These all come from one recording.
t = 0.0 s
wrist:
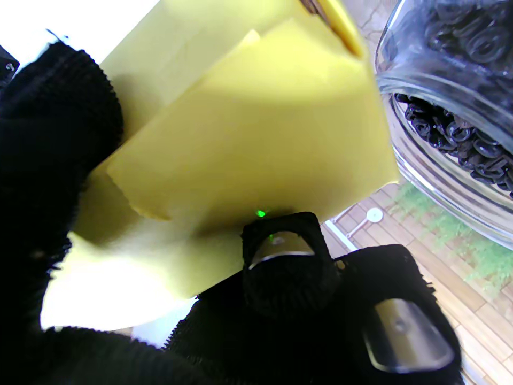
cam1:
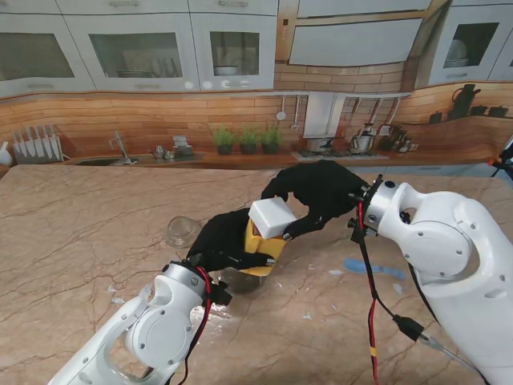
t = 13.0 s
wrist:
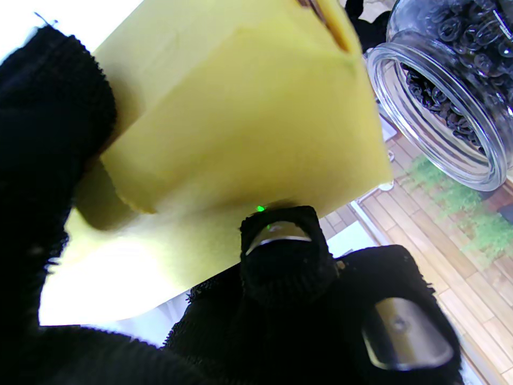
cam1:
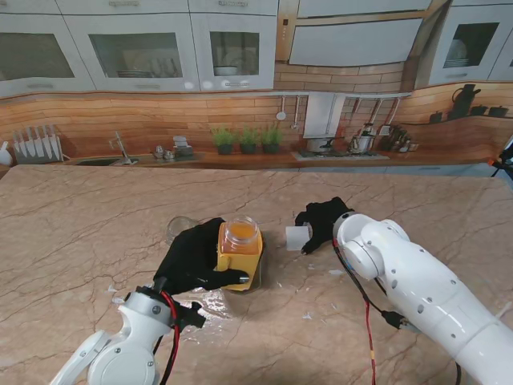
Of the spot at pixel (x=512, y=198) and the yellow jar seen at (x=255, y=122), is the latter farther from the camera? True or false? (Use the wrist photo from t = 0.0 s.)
False.
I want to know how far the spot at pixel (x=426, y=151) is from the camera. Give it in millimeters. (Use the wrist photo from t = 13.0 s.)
About 192 millimeters.
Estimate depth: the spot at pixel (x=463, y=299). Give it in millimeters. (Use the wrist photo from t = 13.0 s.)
About 500 millimeters.
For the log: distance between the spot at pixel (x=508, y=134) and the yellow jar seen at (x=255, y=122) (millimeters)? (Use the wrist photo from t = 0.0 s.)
About 64 millimeters.
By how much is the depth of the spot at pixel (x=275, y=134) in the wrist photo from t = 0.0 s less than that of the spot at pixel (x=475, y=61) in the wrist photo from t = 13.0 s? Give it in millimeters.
42 millimeters.
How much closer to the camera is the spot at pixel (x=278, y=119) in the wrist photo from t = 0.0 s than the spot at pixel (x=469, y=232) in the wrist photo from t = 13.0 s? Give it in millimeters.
458 millimeters.
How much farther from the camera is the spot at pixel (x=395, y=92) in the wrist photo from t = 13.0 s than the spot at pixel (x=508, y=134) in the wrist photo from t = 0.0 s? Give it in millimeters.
119 millimeters.
